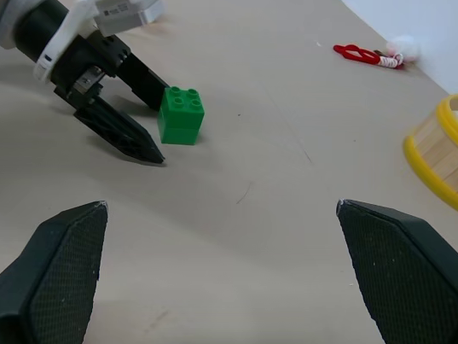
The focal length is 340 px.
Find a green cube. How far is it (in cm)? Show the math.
Pixel: (182, 112)
Edges: (178, 144), (184, 90)
Span in pixels = sqrt((184 - 178)^2 + (144 - 90)^2) = 54 px
Physical span: about 4.6 cm
Distance = focal length * physical span / span in pixels = 340 * 4.6 / 54 = 29.0 cm
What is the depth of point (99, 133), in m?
0.262
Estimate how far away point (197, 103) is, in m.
0.285
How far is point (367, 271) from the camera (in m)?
0.085
